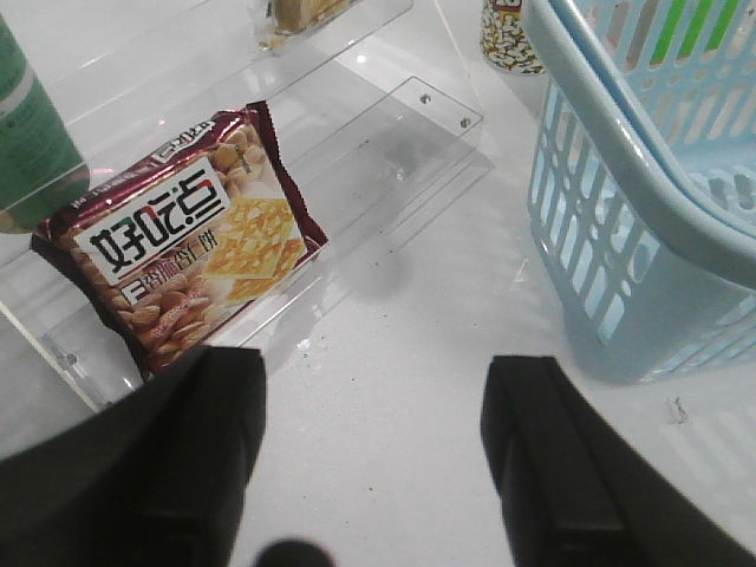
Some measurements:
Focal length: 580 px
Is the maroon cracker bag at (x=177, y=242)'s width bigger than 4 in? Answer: yes
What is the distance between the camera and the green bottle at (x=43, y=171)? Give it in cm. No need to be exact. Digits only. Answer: 30
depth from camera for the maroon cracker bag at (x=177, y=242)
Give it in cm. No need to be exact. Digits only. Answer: 32
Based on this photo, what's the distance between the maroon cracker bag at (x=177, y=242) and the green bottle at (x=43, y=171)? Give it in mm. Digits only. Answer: 74
